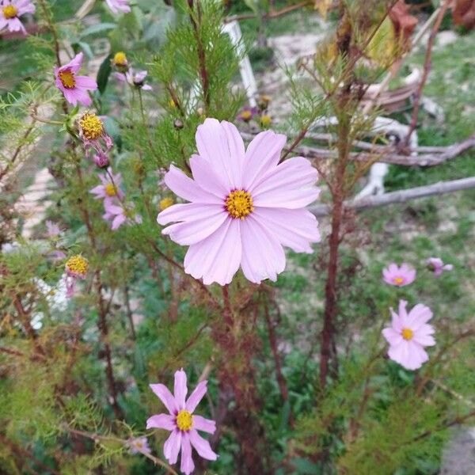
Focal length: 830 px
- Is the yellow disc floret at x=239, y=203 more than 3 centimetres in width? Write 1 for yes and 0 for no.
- 0
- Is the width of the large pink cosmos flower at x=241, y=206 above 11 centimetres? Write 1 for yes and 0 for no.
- 0
